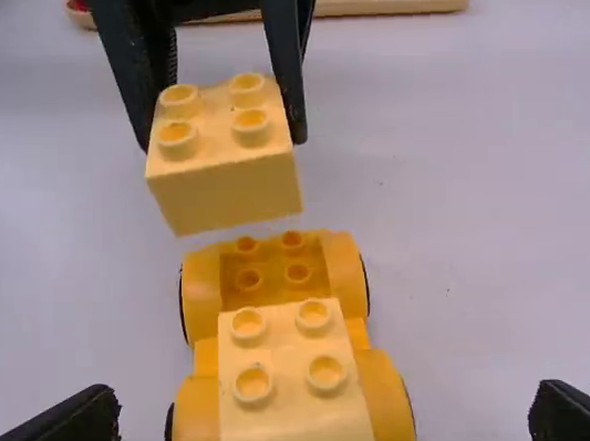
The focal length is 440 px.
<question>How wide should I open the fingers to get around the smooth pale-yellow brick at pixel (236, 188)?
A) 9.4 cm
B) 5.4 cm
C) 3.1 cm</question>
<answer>C</answer>
